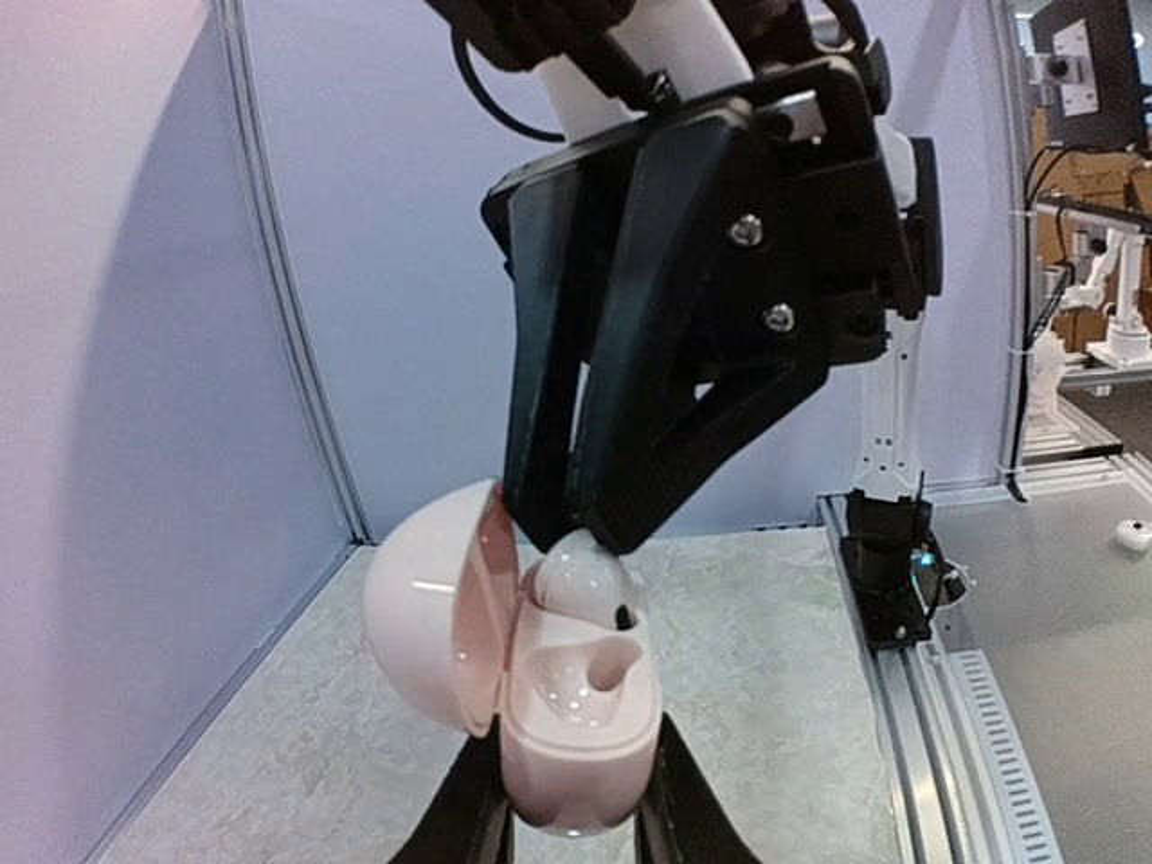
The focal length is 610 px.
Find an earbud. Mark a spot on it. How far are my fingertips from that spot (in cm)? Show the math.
Where the fingertips would meet: pixel (572, 741), depth ≈ 9.3 cm
Earbud: pixel (582, 580), depth ≈ 8.6 cm
Forward = object depth − fingertip depth = 8.6 − 9.3 = -0.7 cm
Right of the fingertips ≈ 0.1 cm
Down from the fingertips ≈ -3.0 cm
Distance = √(forward² + right² + down²) = √((-0.7)² + 0.1² + (-3.0)²) = 3.1 cm
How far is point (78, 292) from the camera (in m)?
0.504
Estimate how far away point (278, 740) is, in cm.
54.7
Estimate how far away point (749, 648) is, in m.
0.584
